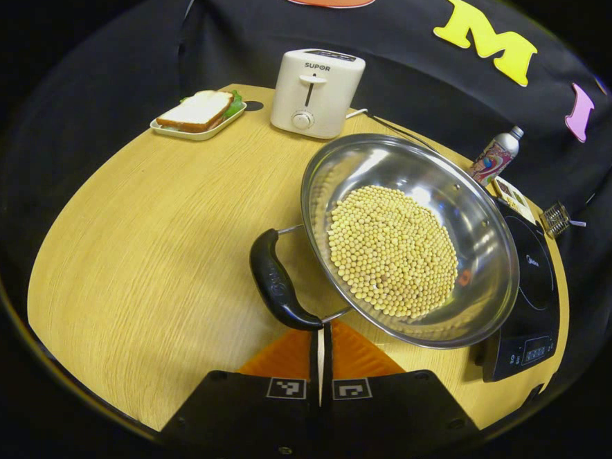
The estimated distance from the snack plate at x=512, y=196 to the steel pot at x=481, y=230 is 337 mm.
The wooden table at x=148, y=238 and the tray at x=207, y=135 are 194 mm apart.
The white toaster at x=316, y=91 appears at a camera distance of 260 mm.
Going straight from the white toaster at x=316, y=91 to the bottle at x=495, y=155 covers 376 mm.
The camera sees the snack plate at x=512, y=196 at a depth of 372 mm.
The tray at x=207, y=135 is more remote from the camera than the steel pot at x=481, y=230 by 59 mm.
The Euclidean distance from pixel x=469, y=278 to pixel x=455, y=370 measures 132 mm.
